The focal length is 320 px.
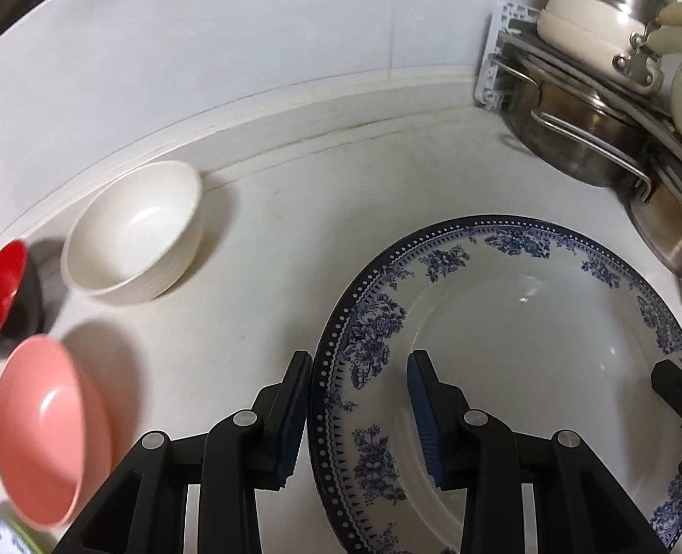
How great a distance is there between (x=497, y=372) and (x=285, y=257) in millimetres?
164

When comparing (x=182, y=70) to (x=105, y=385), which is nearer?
(x=105, y=385)

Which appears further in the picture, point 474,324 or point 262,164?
point 262,164

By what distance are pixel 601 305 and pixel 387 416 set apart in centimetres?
14.7

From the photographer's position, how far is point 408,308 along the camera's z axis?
0.139 m

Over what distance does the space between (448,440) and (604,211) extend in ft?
1.151

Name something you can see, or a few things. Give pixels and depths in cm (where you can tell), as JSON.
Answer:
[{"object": "pink bowl", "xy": [38, 423]}, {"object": "white bowl", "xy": [131, 232], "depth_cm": 23.7}, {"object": "small blue-patterned plate", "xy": [0, 552]}, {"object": "corner rack", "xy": [658, 128]}]

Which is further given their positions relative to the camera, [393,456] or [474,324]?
[474,324]

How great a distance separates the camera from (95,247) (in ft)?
0.690

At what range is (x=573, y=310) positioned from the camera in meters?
0.148

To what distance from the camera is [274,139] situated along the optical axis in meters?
0.303

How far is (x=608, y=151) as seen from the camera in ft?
0.720

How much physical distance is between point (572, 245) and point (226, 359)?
22.8cm

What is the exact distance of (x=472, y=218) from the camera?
0.545 ft

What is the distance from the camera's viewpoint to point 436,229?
162 millimetres

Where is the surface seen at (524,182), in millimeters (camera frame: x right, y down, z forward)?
(190, -100, 281)

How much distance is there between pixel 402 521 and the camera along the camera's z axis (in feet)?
0.276

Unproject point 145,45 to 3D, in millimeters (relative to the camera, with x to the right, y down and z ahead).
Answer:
(-170, -195, 176)
